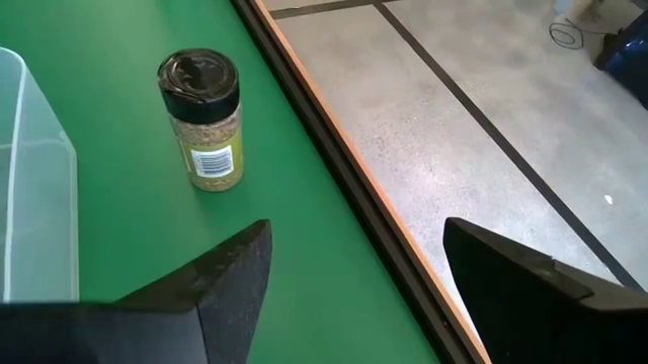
**Question:** Report the depth value at the black-lidded jar at [200, 120]. Answer in a sentence.
**Answer:** In this image, the depth of the black-lidded jar at [200, 120] is roughly 7.5 inches.

**Question:** In order to align with the black-lidded jar at [200, 120], should the arm translate left or right? Answer in a sentence.
**Answer:** To bring the tool in line with the black-lidded jar at [200, 120], nudge it left.

**Question:** What vertical offset, in the gripper frame, lies between the black-lidded jar at [200, 120] and the gripper's approach axis? Answer in a sentence.
**Answer:** Viewed through the wrist-mounted camera, the black-lidded jar at [200, 120] is displaced vertically from the gripper's boresight by 0.8 inches up.

